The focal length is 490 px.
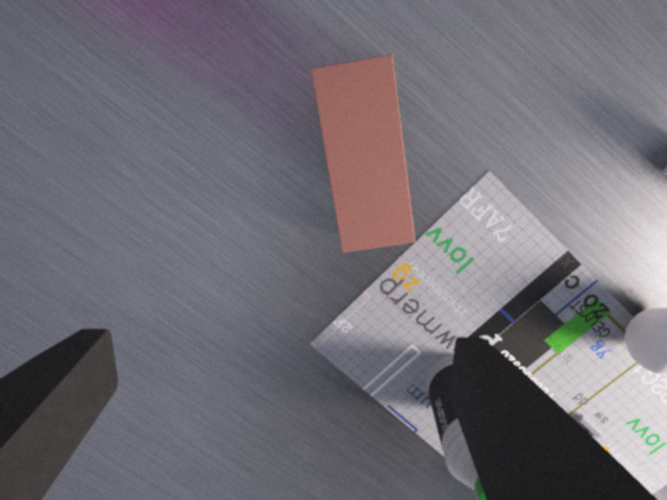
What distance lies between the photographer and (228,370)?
475 millimetres

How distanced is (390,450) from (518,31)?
0.399 meters

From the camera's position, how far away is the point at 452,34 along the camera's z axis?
1.236 ft

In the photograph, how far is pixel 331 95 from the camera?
1.139 ft

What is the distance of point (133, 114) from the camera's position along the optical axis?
1.324 feet

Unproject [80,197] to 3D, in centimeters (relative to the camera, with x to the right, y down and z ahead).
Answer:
(-22.0, -4.6, 42.7)

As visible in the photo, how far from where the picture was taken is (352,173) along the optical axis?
364 mm

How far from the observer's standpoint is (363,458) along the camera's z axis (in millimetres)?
502

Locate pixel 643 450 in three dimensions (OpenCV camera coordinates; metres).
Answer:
(0.307, 0.199, 0.486)

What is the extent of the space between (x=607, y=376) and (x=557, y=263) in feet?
0.423

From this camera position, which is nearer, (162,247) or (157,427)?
(162,247)

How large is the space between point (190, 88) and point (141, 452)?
37.0cm

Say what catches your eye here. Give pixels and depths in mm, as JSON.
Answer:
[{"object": "block", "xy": [365, 152], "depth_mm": 359}, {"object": "ball", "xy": [648, 340], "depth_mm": 402}]

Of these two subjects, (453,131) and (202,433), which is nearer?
(453,131)

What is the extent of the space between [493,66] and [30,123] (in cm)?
38.0

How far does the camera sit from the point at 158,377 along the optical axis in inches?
18.92

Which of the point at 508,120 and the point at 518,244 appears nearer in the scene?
the point at 508,120

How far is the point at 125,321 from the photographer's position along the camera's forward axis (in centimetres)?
46.3
